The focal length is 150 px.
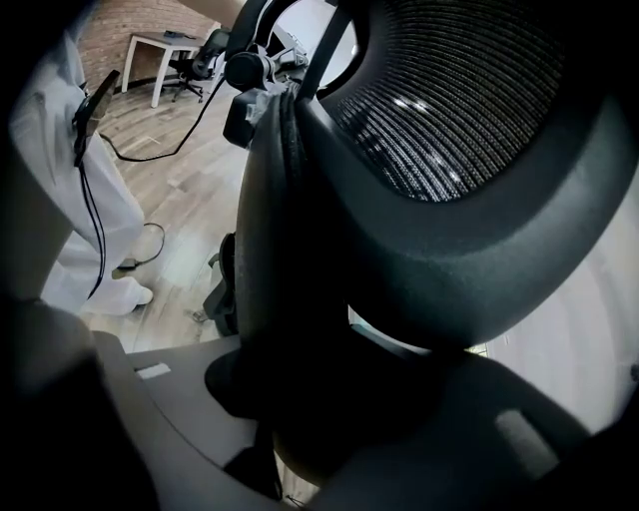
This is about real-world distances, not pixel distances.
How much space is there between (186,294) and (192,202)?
67.1 centimetres

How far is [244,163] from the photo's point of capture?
52.15 inches

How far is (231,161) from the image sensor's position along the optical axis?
1.228m

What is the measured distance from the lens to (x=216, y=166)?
110.0cm

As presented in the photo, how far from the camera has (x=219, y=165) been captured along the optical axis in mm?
1124

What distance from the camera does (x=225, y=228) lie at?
1011 mm

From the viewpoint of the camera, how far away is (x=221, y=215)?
3.345 feet

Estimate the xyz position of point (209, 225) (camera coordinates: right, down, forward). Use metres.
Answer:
(-0.801, -0.194, 0.935)

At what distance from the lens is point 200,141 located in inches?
40.48

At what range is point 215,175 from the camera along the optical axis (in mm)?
1071

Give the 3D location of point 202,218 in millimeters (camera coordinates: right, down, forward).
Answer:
(-853, -244, 912)

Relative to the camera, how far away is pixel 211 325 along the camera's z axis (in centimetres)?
72.8

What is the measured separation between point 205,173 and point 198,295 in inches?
39.44

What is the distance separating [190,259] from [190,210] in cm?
37.8

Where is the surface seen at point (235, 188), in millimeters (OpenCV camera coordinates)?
(-749, -561, 1165)
